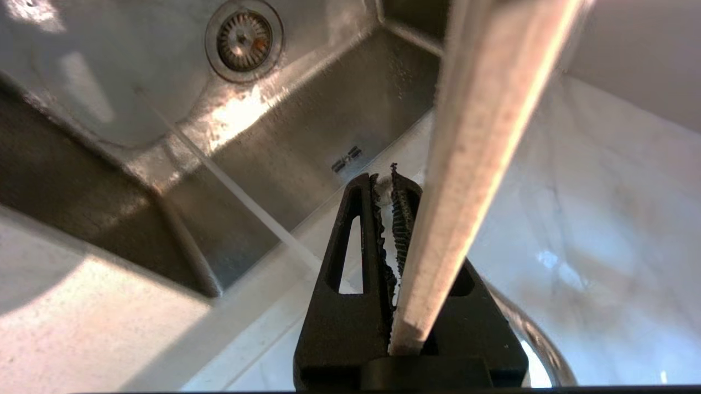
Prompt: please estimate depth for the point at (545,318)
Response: I'd say 450 mm.

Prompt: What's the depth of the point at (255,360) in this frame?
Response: The camera is 491 mm from the point at (255,360).

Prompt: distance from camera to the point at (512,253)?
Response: 497 mm from the camera.

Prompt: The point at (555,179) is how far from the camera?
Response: Looks like 541 mm.

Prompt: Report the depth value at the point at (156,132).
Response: Looks like 477 mm.

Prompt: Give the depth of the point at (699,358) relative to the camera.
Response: Its depth is about 404 mm.

